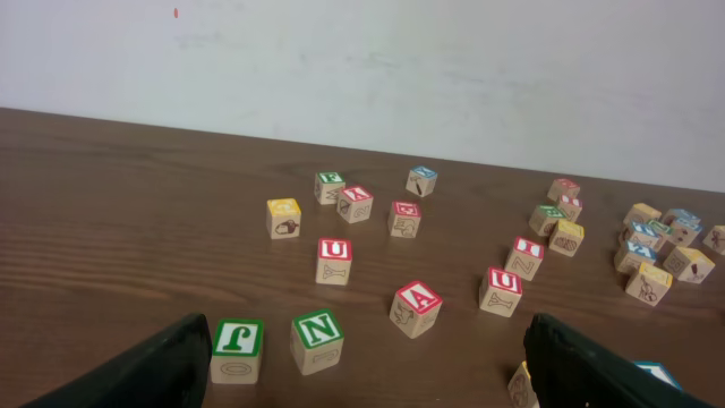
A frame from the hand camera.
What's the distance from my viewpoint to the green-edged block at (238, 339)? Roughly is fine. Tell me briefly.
About 24 centimetres from the camera.
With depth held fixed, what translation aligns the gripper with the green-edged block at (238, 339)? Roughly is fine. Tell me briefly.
The move is 8 centimetres to the left and 11 centimetres down.
